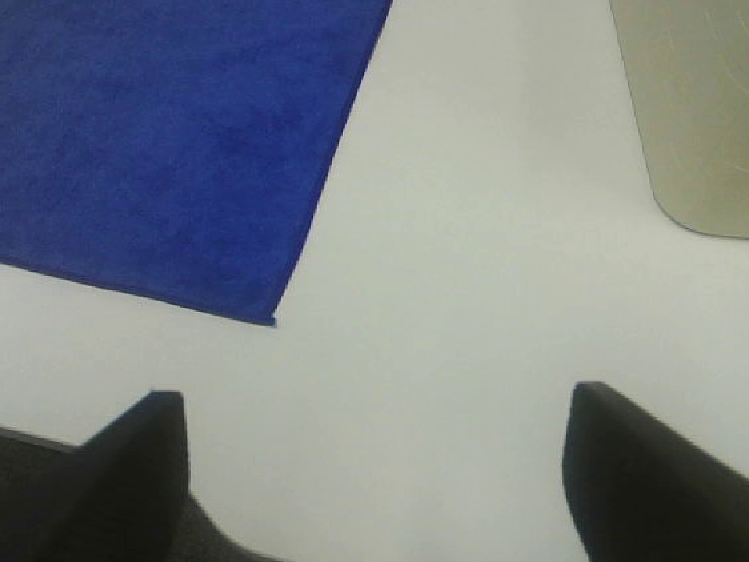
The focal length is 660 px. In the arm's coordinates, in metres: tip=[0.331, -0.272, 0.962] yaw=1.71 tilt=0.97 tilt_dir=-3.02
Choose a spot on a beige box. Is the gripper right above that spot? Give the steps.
Beige box: at (712, 100)
Spot straight below the gripper: below the picture
Offset right in the picture ≈ 0.188 m
Offset up in the picture ≈ 0.229 m
Picture right, in the arm's axes = (cos(yaw), sin(yaw)) = (cos(1.71), sin(1.71)) = (-0.139, 0.990)
Picture up, in the arm's axes = (-sin(yaw), cos(yaw)) = (-0.990, -0.139)
Move = offset right × picture right + offset up × picture up = 0.188 × (-0.139, 0.990) + 0.229 × (-0.990, -0.139) = (-0.253, 0.154) m
Target = tip + move = (0.331, -0.272) + (-0.253, 0.154) = (0.078, -0.118) m
Length of the move = √((-0.253)² + 0.154²) = 0.296 m
Lined up (within 0.02 m)? 0.296 ≥ 0.02, so no
